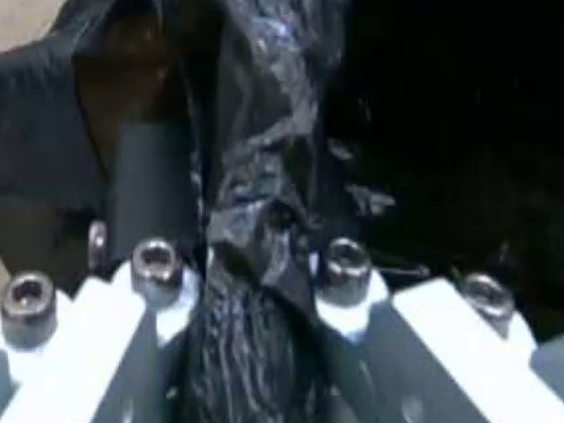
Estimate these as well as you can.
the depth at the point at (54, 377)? It's about 7.5 centimetres away.
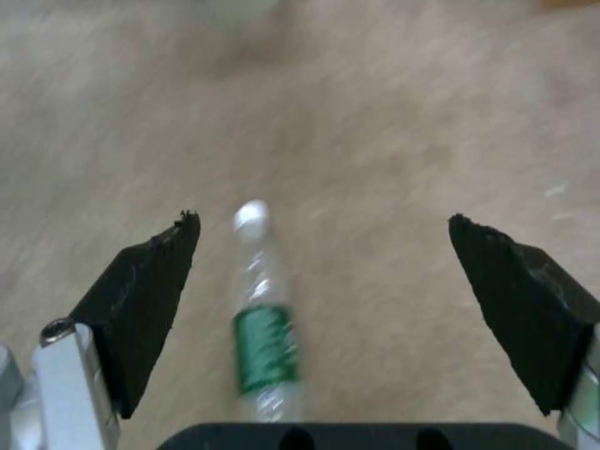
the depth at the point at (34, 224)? It's about 32.4 centimetres away.
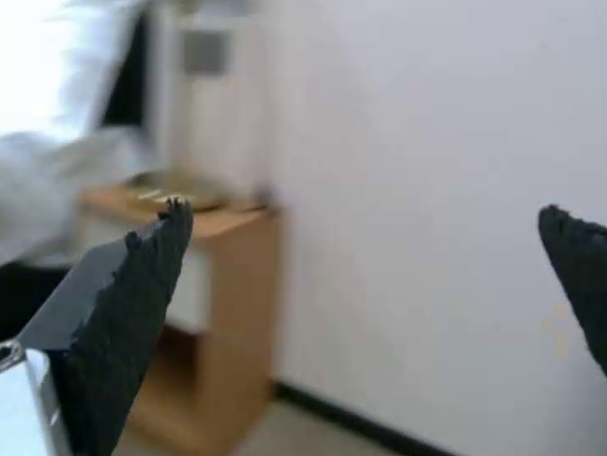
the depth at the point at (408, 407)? It's about 103.7 centimetres away.
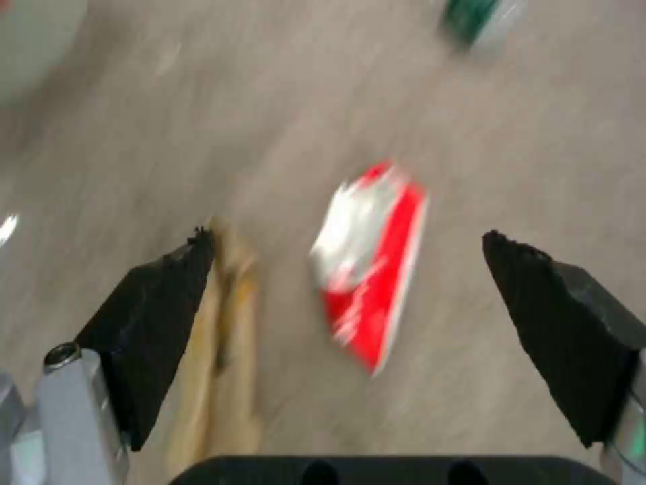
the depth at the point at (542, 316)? It's about 9.3 centimetres away.
